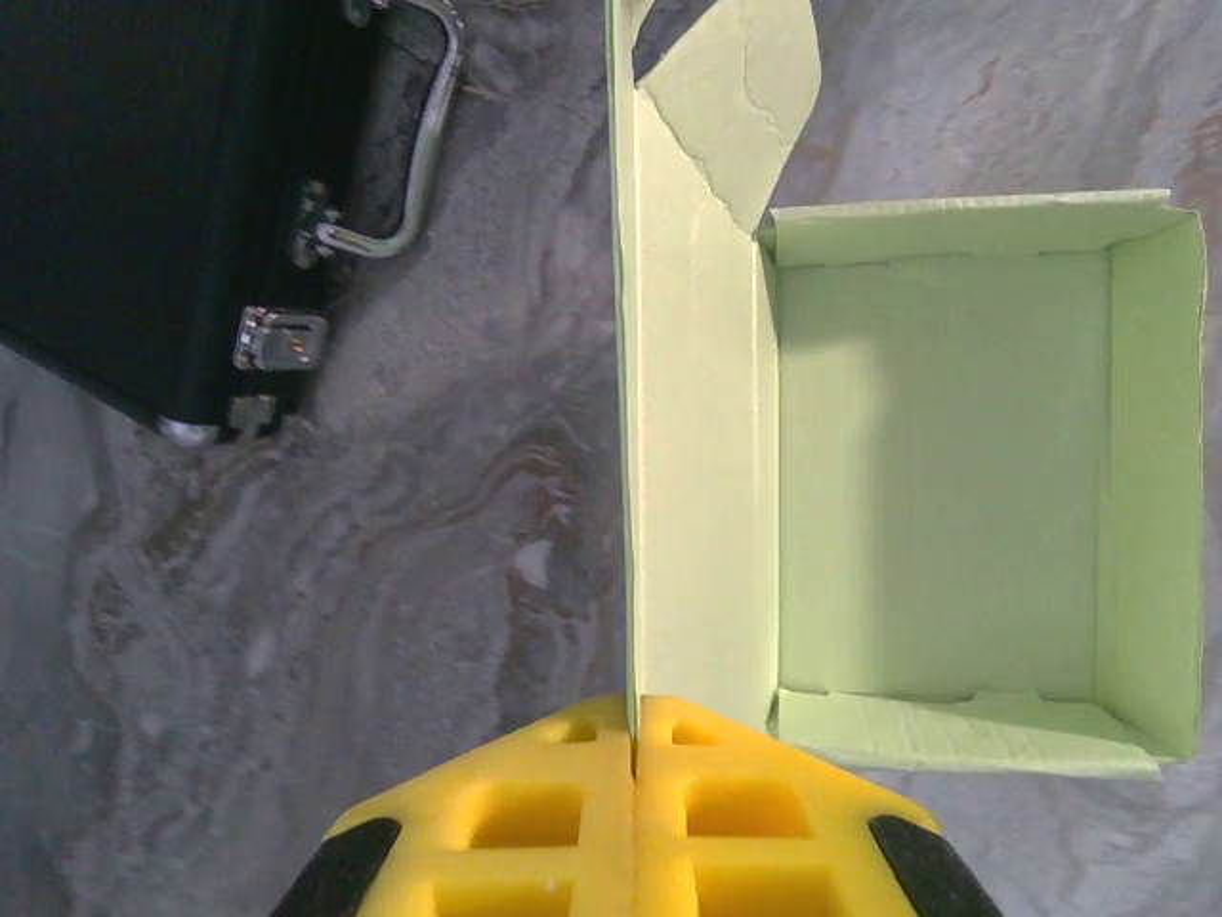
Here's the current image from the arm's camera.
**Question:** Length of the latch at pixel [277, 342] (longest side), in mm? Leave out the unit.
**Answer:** 38

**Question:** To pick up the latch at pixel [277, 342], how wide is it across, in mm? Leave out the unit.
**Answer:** 24

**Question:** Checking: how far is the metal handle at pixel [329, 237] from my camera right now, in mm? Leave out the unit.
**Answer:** 300

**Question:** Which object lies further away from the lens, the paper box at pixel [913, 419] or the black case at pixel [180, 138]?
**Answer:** black case

